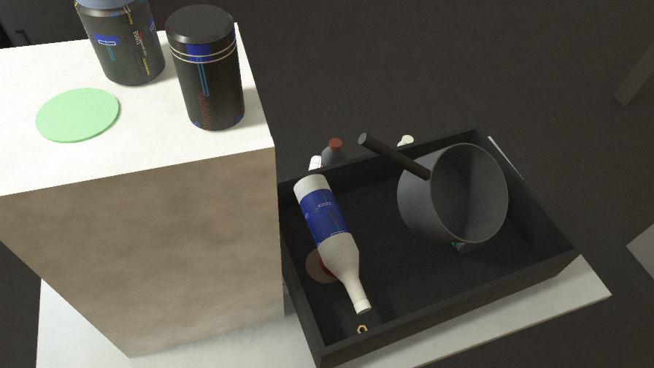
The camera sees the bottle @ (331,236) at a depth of 33 inches.
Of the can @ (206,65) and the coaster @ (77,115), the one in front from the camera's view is the can.
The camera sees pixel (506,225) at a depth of 42 inches.
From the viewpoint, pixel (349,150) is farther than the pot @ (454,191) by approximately 58 inches.
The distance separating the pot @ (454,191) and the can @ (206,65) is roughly 28 inches.
